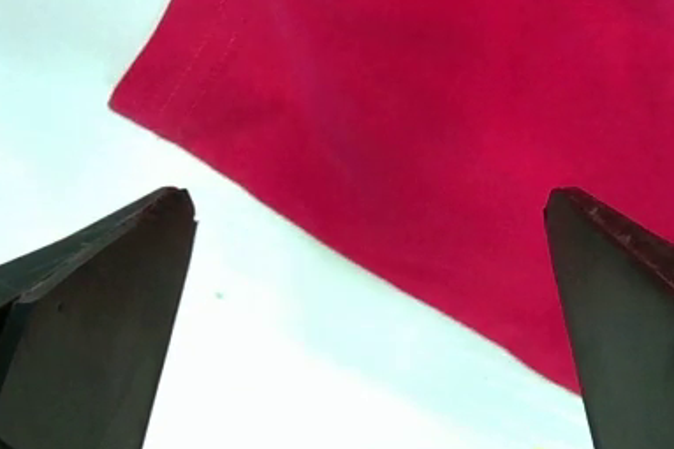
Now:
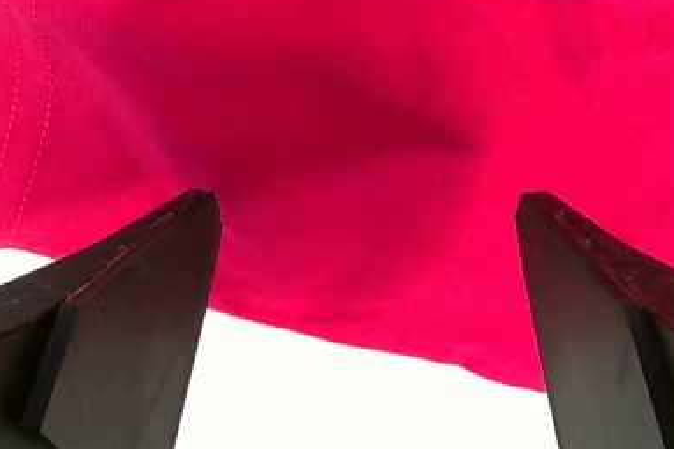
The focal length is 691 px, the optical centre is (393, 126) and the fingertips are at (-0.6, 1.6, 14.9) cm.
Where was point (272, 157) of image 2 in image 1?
[391, 110]
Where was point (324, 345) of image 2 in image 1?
[396, 297]
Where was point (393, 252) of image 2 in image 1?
[468, 220]
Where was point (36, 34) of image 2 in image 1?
out of view
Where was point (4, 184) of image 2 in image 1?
[187, 85]
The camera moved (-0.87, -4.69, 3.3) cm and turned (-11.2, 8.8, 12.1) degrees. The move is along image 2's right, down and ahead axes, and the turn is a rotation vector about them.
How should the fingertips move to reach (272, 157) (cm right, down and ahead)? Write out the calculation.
Match in image 1: (391, 110)
Lens distortion: small
Without the rotation = (391, 110) rotated by (11.2, -8.8, -12.1) degrees = (265, -16)
Shift in y = -16 - 157 = -173 px
Pixels from centre = -16 - 126 = -142 px
Depth = (focal length · move down - pixels from centre · move ahead) / shift = (691 · (-4.69) - (-142) · 3.3) / (-173) = (-3240.79 - (-468.6)) / (-173) = -2772.19 / (-173) = 16.0 cm
Right of the camera = (x - centre x) · depth / focal length = (272 - 393) · 16.0 / 691 = -2.8 cm
Down from the camera = (y - centre y) · depth / focal length = (157 - 126) · 16.0 / 691 = 0.7 cm
From the fingertips = (right, down, depth) - fingertips = (-2.8, 0.7, 16.0) - (-0.6, 1.6, 14.9) = (-2.2, -0.9, 1.1) cm
Between the fingers? maybe
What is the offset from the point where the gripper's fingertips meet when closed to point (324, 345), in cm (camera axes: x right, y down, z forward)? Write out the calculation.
Match in image 1: (396, 297)
Lens distortion: small
Without the rotation = (396, 297) rotated by (11.2, -8.8, -12.1) degrees = (312, 167)
Shift in y = 167 - 345 = -178 px
Pixels from centre = 167 - 126 = 41 px
Depth = (focal length · move down - pixels from centre · move ahead) / shift = (691 · (-4.69) - 41 · 3.3) / (-178) = (-3240.79 - 135.3) / (-178) = -3376.09 / (-178) = 19.0 cm
Right of the camera = (x - centre x) · depth / focal length = (324 - 393) · 19.0 / 691 = -1.9 cm
Down from the camera = (y - centre y) · depth / focal length = (345 - 126) · 19.0 / 691 = 6.0 cm
From the fingertips = (right, down, depth) - fingertips = (-1.9, 6.0, 19.0) - (-0.6, 1.6, 14.9) = (-1.3, 4.4, 4.1) cm
Between the fingers? no
